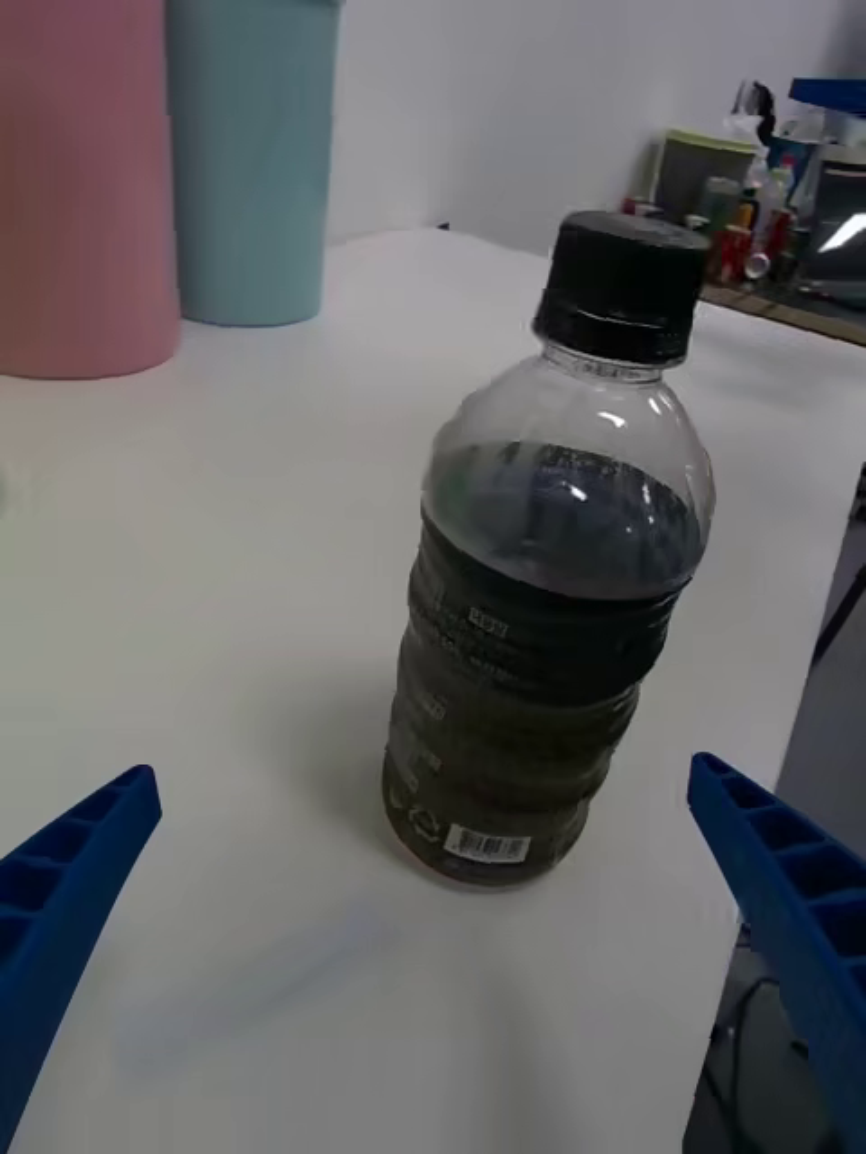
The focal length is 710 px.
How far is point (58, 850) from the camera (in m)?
0.122
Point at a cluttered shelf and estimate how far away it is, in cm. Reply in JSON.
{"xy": [758, 201], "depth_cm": 161.1}
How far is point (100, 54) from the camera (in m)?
0.374
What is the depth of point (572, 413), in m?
0.143
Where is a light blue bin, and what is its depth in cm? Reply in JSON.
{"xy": [249, 163], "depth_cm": 50.1}
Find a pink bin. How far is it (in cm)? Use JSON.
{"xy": [82, 181], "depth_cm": 40.0}
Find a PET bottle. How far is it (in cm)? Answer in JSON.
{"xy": [542, 595], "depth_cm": 15.1}
